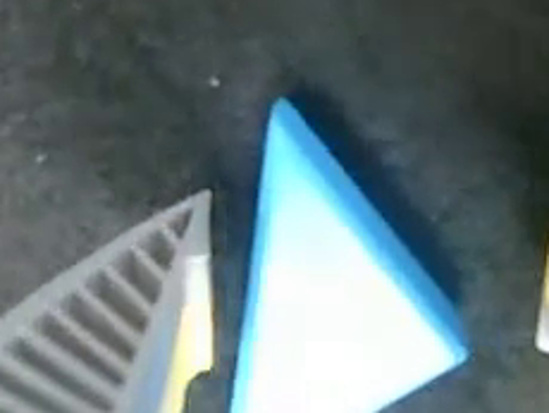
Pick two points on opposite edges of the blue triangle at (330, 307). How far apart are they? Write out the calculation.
Physical size: about 2.3 cm
Endpoints: (249, 297), (460, 325)
Size in pixels = sqrt((460 - 249)^2 + (325 - 297)^2) = 213 px
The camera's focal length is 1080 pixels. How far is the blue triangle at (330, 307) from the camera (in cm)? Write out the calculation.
Depth = focal length * physical size / size in pixels = 1080 * 2.3 / 213 = 11.7 cm
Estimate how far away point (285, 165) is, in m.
0.11
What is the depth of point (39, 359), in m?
0.10
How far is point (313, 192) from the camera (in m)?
0.11
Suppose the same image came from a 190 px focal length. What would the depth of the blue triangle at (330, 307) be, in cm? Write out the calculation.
Depth = focal length * physical size / size in pixels = 190 * 2.3 / 213 = 2.1 cm
